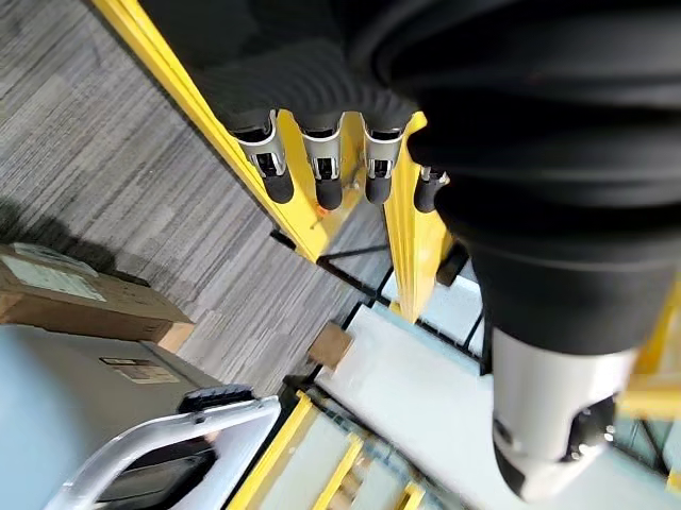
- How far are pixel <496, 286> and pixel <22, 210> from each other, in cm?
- I'd say 71.4 cm.
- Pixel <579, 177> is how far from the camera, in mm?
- It's about 45 mm away.
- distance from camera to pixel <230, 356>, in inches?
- Roughly 45.3 in.
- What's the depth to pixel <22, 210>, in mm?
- It's about 520 mm away.
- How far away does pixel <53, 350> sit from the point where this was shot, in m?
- I'd estimate 0.406 m.
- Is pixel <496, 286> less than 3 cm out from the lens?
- no
